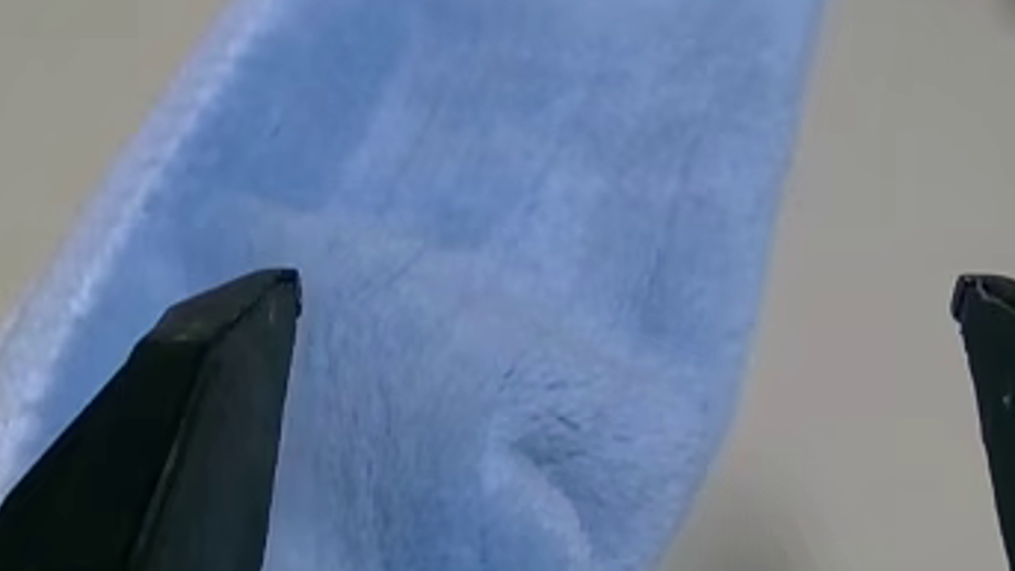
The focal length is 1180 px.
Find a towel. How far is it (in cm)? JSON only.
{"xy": [495, 99], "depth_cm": 21.7}
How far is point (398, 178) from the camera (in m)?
0.206
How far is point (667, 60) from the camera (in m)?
0.224
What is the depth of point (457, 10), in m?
0.231
